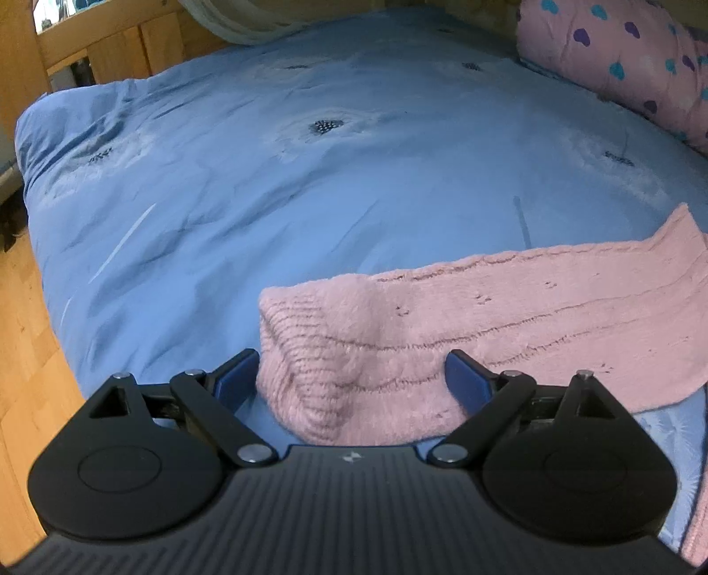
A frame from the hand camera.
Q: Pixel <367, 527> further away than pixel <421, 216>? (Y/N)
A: N
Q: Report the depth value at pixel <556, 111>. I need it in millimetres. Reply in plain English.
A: The camera depth at pixel <556, 111> is 421 mm.
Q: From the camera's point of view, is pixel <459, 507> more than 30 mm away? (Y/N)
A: Y
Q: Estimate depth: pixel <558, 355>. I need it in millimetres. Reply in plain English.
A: From the viewpoint of this photo, pixel <558, 355> is 147 mm away.
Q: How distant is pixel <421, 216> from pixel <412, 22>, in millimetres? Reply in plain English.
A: The straight-line distance between pixel <412, 22> and pixel <421, 216> is 1110 mm.
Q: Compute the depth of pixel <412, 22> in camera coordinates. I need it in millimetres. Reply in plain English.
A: Pixel <412, 22> lies at roughly 913 mm from the camera.
